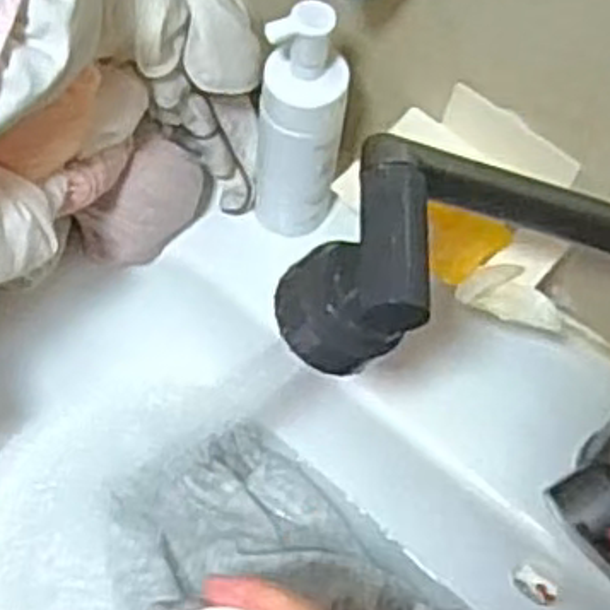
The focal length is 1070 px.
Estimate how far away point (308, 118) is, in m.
0.567
